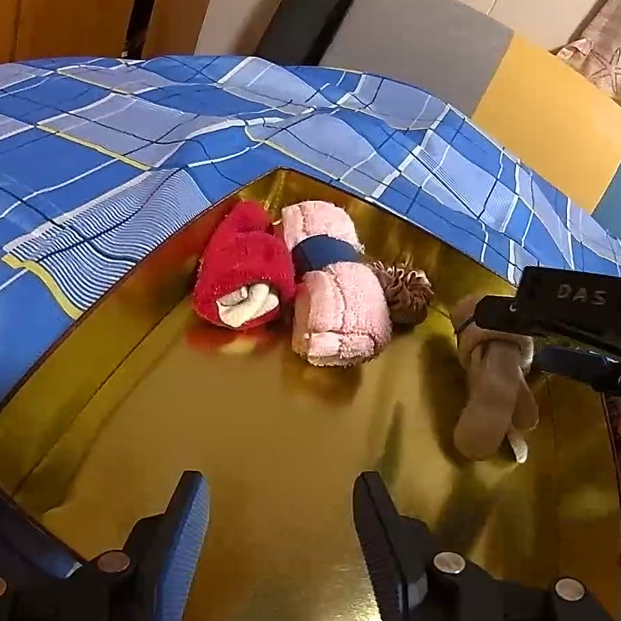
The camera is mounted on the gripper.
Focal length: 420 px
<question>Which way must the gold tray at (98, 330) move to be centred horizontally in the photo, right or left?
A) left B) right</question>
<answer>B) right</answer>
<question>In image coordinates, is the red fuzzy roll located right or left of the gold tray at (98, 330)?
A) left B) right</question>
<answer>B) right</answer>
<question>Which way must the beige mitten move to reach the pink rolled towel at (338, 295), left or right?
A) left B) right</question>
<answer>A) left</answer>
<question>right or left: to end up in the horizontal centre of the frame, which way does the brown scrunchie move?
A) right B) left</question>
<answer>B) left</answer>
